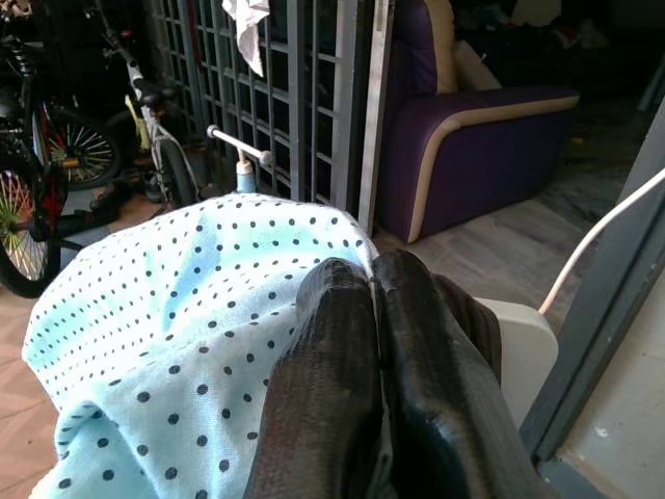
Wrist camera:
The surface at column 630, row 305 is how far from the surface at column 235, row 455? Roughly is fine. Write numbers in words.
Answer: seventy-three centimetres
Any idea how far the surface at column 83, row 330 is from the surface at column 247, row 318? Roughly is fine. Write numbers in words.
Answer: eleven centimetres
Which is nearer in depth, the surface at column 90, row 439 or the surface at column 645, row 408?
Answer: the surface at column 90, row 439
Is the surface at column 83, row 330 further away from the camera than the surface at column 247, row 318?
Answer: yes
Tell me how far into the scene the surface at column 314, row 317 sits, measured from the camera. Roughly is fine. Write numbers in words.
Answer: seven centimetres
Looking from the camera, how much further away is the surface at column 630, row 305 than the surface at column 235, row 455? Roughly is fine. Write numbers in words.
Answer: fifty-five centimetres
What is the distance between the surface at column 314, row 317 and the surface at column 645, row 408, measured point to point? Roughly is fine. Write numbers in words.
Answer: eighty-five centimetres
